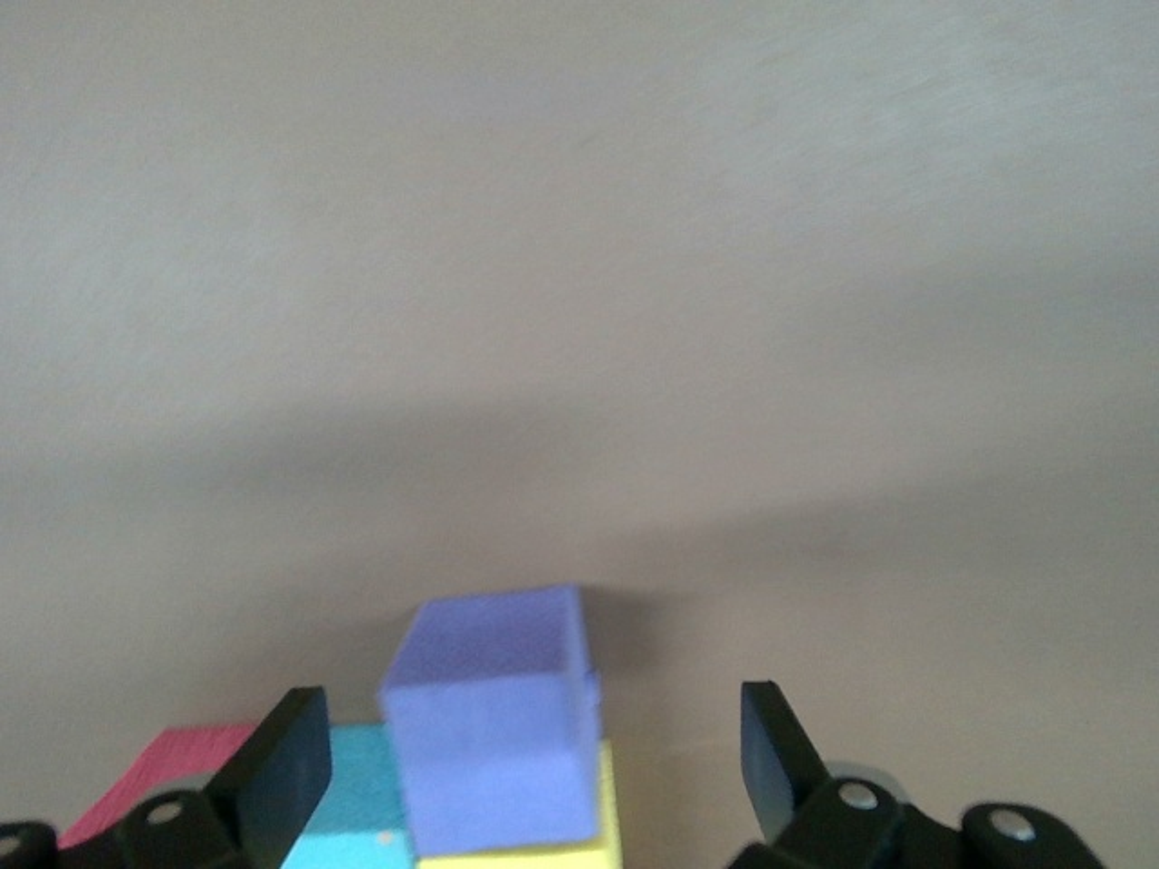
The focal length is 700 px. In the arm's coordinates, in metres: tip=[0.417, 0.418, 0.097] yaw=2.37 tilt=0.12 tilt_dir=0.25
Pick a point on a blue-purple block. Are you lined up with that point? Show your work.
Blue-purple block: at (489, 696)
Spot straight below the gripper: (568, 541)
Offset right in the image ≈ -0.019 m
Offset up in the image ≈ -0.024 m
Image right, in the arm's axes = (cos(yaw), sin(yaw)) = (cos(2.37), sin(2.37)) = (-0.717, 0.697)
Image up, in the arm's axes = (-sin(yaw), cos(yaw)) = (-0.697, -0.717)
Move = offset right * image right + offset up * image up = -0.019 * (-0.717, 0.697) + (-0.024) * (-0.697, -0.717) = (0.030, 0.004) m
Goal = tip + move = (0.417, 0.418) + (0.030, 0.004) = (0.447, 0.422) m
Distance to move = sqrt(0.030^2 + 0.004^2) = 0.030 m
Lined up (within 0.02 m)? 0.030 >= 0.02, so no
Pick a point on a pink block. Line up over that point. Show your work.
Pink block: at (183, 752)
Spot straight below the gripper: (568, 541)
Offset right in the image ≈ -0.153 m
Offset up in the image ≈ -0.083 m
Image right, in the arm's axes = (cos(yaw), sin(yaw)) = (cos(2.37), sin(2.37)) = (-0.717, 0.697)
Image up, in the arm's axes = (-sin(yaw), cos(yaw)) = (-0.697, -0.717)
Move = offset right * image right + offset up * image up = -0.153 * (-0.717, 0.697) + (-0.083) * (-0.697, -0.717) = (0.168, -0.047) m
Goal = tip + move = (0.417, 0.418) + (0.168, -0.047) = (0.585, 0.371) m
Distance to move = sqrt(0.168^2 + (-0.047)^2) = 0.174 m
Lined up to begin with (within 0.02 m)? 0.174 >= 0.02, so no
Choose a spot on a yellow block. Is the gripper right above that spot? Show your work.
Yellow block: at (605, 840)
Spot straight below the gripper: (568, 541)
Offset right in the image ≈ 0.014 m
Offset up in the image ≈ -0.084 m
Image right, in the arm's axes = (cos(yaw), sin(yaw)) = (cos(2.37), sin(2.37)) = (-0.717, 0.697)
Image up, in the arm's axes = (-sin(yaw), cos(yaw)) = (-0.697, -0.717)
Move = offset right * image right + offset up * image up = 0.014 * (-0.717, 0.697) + (-0.084) * (-0.697, -0.717) = (0.049, 0.070) m
Goal = tip + move = (0.417, 0.418) + (0.049, 0.070) = (0.466, 0.488) m
Distance to move = sqrt(0.049^2 + 0.070^2) = 0.085 m
Lined up (within 0.02 m)? 0.085 >= 0.02, so no
